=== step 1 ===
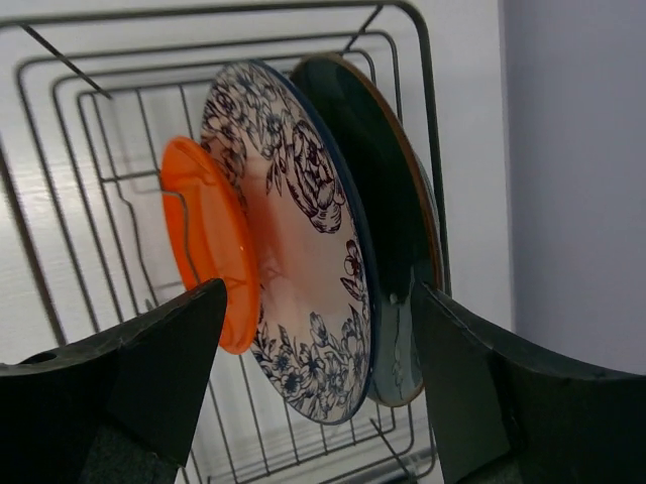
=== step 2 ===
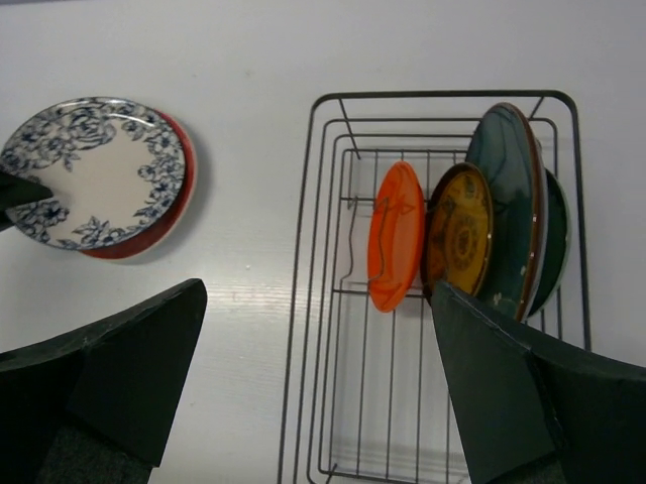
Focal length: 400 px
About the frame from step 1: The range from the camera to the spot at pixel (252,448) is thirty-nine centimetres.
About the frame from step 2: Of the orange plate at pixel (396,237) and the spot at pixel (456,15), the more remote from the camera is the spot at pixel (456,15).
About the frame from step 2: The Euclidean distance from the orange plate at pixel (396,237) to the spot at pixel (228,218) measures twenty-four centimetres.
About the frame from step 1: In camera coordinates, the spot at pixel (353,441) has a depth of forty-three centimetres.
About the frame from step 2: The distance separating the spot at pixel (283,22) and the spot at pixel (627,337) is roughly fifty-eight centimetres.
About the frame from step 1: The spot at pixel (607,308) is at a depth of thirty-nine centimetres.
